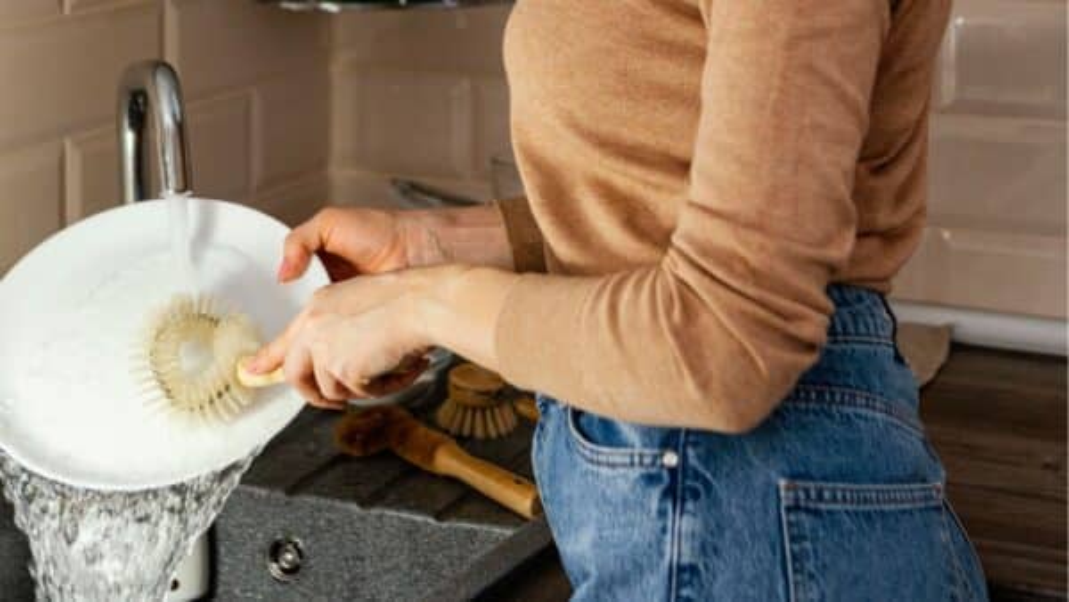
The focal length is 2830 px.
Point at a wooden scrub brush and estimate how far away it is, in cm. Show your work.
Pixel: (209, 360)
Edge pixels: (134, 357), (419, 367)
Span in pixels = sqrt((419 - 134)**2 + (367 - 357)**2) = 285 px
Actual span ~ 20.0 cm
Distance from the camera = focal length * actual span / span in pixels = 2830 * 20.0 / 285 = 198.6 cm
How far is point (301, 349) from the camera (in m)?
1.821
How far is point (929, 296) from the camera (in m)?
2.743
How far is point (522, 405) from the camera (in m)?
2.440
